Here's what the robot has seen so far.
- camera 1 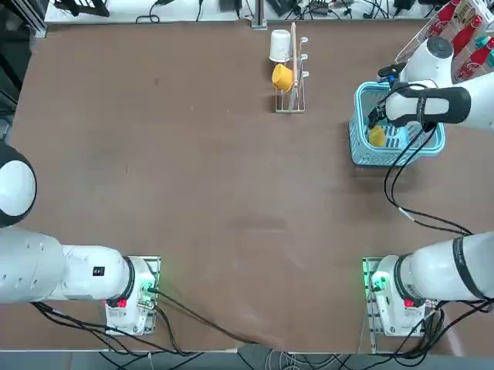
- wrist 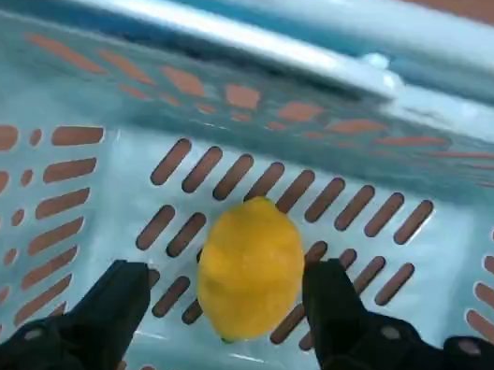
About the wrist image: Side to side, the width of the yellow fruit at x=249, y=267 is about 6 centimetres.
